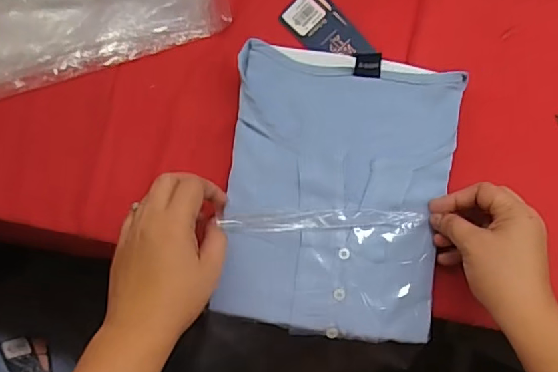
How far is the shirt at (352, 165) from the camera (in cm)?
47.7
